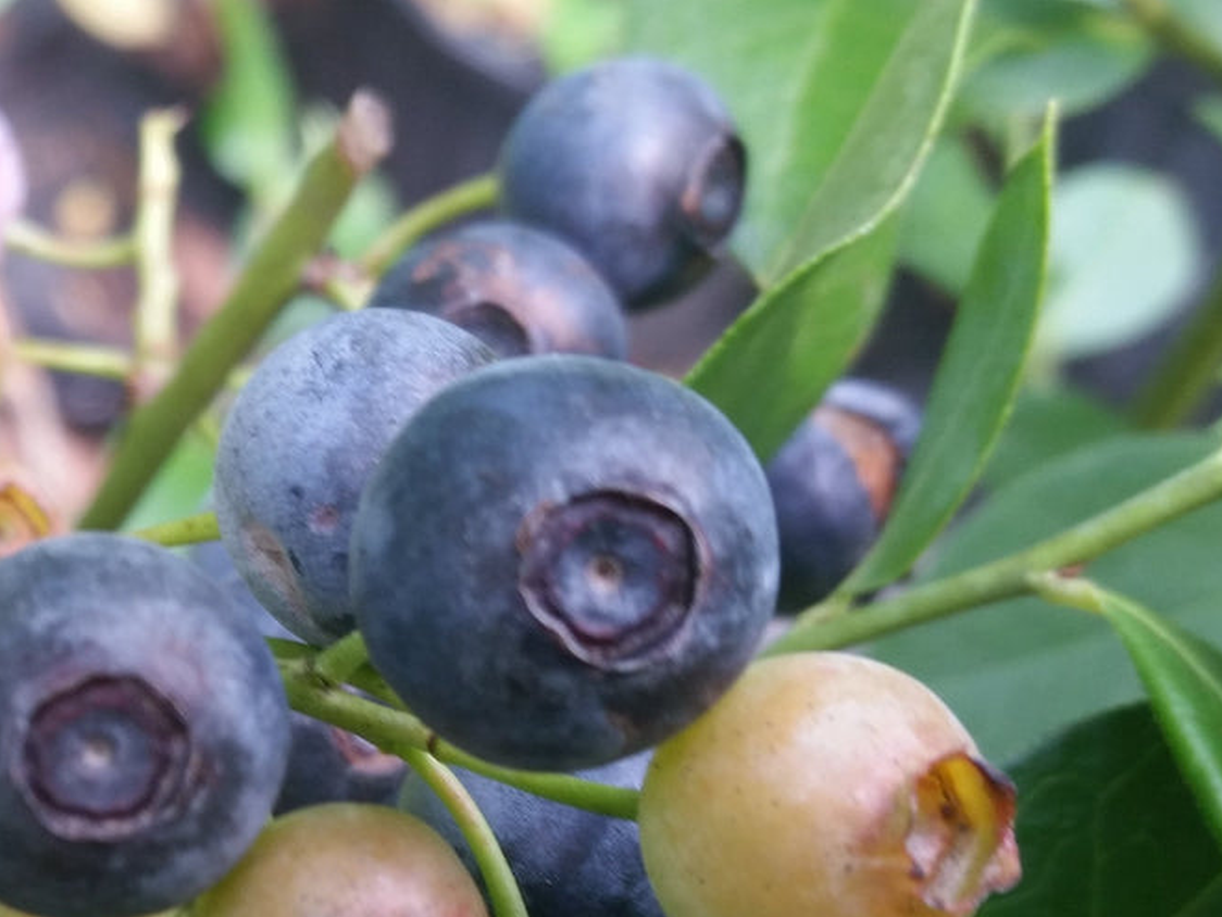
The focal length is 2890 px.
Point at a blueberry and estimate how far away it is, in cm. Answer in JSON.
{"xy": [563, 562], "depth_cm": 9.9}
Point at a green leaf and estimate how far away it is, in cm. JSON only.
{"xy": [974, 369], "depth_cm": 13.9}
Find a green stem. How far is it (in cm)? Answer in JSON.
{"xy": [241, 308], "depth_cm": 15.2}
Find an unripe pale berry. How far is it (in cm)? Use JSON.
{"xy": [826, 827], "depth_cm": 10.5}
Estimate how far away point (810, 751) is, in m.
0.106
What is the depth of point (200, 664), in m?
0.100
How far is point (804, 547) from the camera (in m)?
0.150
